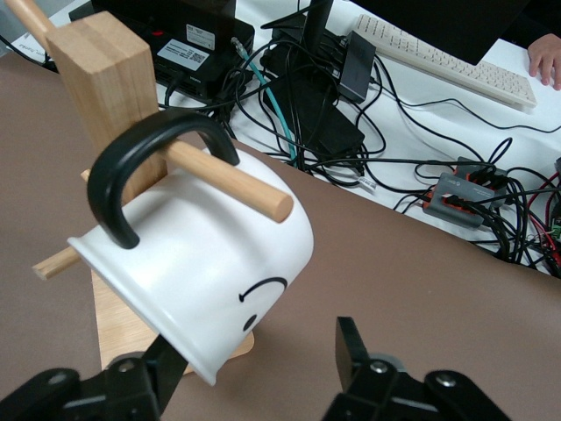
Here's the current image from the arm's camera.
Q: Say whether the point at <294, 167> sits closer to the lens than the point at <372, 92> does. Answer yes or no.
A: yes
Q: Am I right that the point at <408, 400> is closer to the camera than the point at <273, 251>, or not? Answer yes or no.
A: yes
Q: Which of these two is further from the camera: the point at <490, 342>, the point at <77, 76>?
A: the point at <490, 342>
